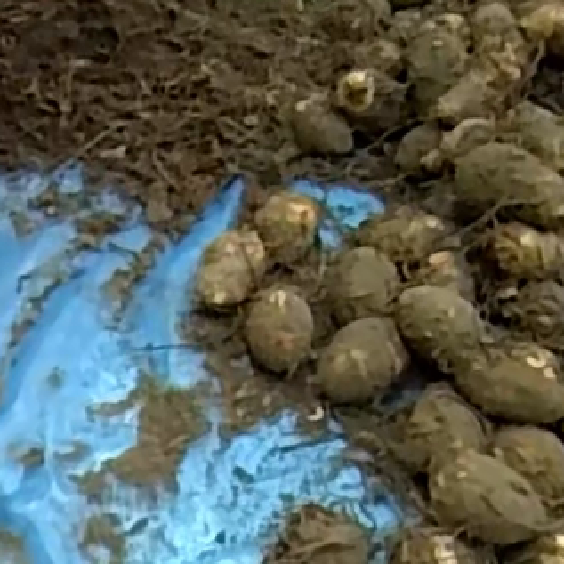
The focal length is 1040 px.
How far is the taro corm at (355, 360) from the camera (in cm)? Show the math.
Opposite edges: (317, 360), (409, 360)
Physical span ≈ 4.8 cm
Span in the image = 409 - 317 = 92 px
Distance = focal length * physical span / span in the image = 1040 * 4.8 / 92 = 54.3 cm
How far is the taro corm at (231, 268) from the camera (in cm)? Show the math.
Opposite edges: (231, 229), (231, 307)
Physical span ≈ 4.3 cm
Span in the image = 307 - 229 = 78 px
Distance = focal length * physical span / span in the image = 1040 * 4.3 / 78 = 57.3 cm
